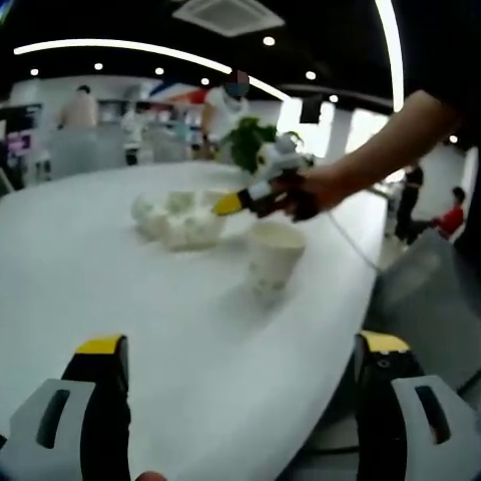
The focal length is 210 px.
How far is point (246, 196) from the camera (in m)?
0.338
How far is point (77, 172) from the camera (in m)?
0.806
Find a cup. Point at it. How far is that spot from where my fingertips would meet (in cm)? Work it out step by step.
Where the fingertips would meet: pixel (231, 328), depth: about 12.4 cm
Cup: pixel (276, 245), depth: about 22.6 cm
Forward = object depth - fingertip depth = 22.6 - 12.4 = 10.2 cm
Right of the fingertips: about 4.6 cm
Down from the fingertips: about -5.2 cm
Distance = sqrt(forward^2 + right^2 + down^2) = sqrt(10.2^2 + 4.6^2 + (-5.2)^2) = 12.3 cm
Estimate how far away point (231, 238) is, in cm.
43.1
